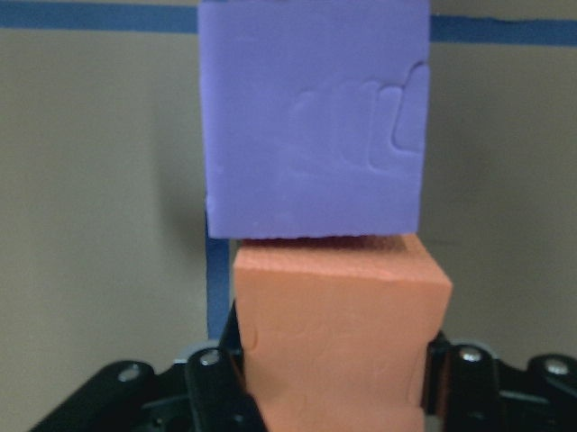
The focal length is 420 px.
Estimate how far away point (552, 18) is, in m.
0.164
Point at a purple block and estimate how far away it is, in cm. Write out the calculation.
Location: (315, 85)
Opposite edges: (203, 119), (425, 119)
Size in pixels = 425 - 203 = 222 px
Real size ~ 5.7 cm
Distance = focal length * real size / size in pixels = 420 * 5.7 / 222 = 10.8 cm
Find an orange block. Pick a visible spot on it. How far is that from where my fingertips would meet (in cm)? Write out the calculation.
Where the fingertips would meet: at (326, 316), depth ~ 15.9 cm
Orange block: at (341, 314), depth ~ 11.4 cm
Ahead = object depth - fingertip depth = 11.4 - 15.9 = -4.5 cm
Right of the fingertips ~ 0.1 cm
Down from the fingertips ~ -1.2 cm
Total distance = sqrt(ahead**2 + right**2 + down**2) = sqrt((-4.5)**2 + 0.1**2 + (-1.2)**2) = 4.7 cm
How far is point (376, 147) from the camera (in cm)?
10.9
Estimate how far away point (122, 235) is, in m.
0.177
